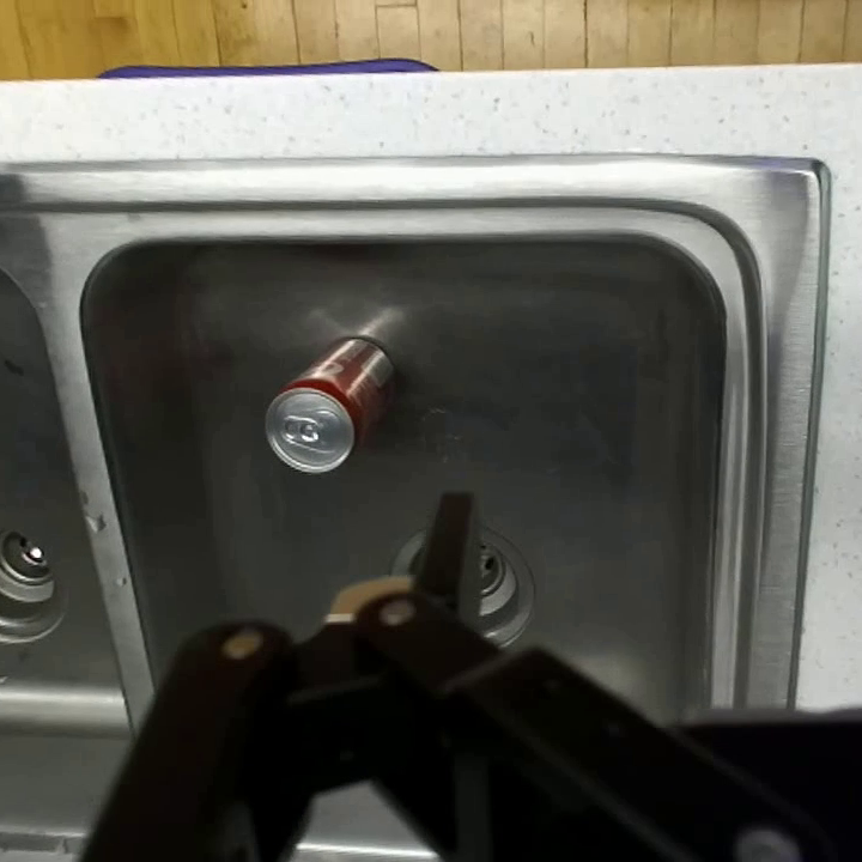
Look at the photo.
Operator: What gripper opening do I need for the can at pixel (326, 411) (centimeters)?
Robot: It's about 5.3 centimeters across.
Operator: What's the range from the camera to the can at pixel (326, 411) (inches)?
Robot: The camera is 20.4 inches from the can at pixel (326, 411).
